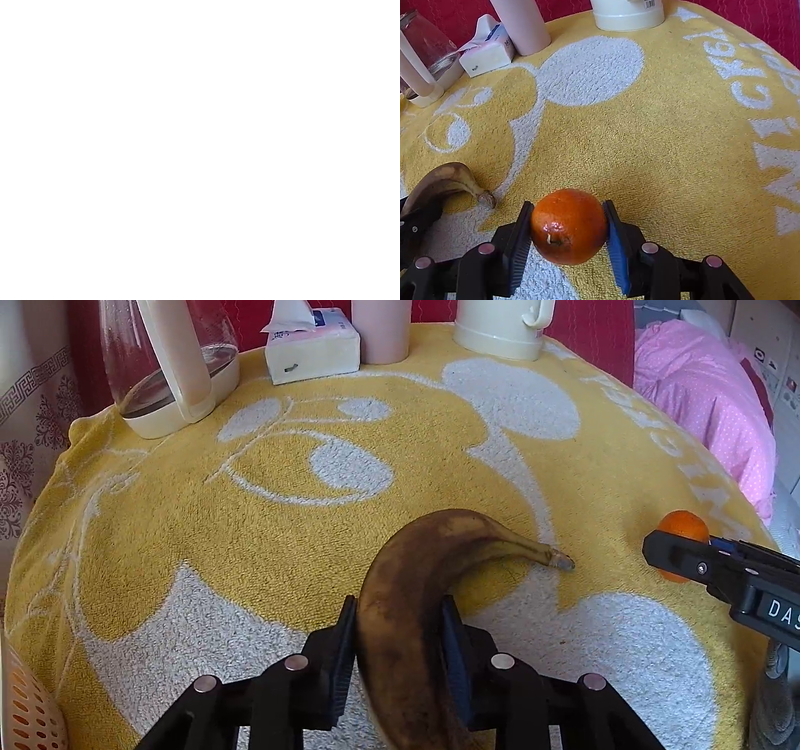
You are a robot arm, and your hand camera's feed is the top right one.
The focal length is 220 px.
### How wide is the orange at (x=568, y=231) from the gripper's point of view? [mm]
37

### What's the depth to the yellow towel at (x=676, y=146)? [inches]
6

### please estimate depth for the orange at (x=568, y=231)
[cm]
9

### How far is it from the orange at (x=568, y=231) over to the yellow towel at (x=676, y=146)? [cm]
10

